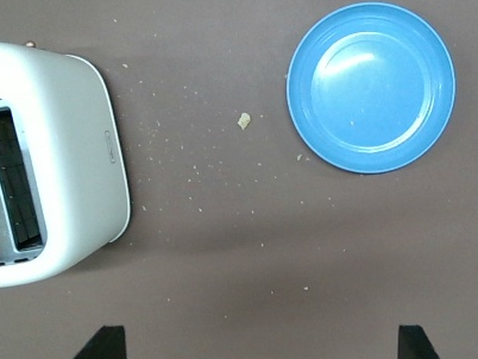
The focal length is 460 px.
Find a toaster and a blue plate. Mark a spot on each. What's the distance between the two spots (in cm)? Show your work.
Toaster: pixel (33, 107), depth ≈ 40.3 cm
Blue plate: pixel (372, 77), depth ≈ 55.3 cm
Gap across the image ≈ 32.8 cm
Depth gap = 55.3 - 40.3 = 15.0 cm
Total distance = √(gap across the image² + depth gap²) = √(32.8² + 15.0²) = 36.1 cm
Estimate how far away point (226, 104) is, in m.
0.563
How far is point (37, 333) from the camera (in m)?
0.590
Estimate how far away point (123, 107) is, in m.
0.561
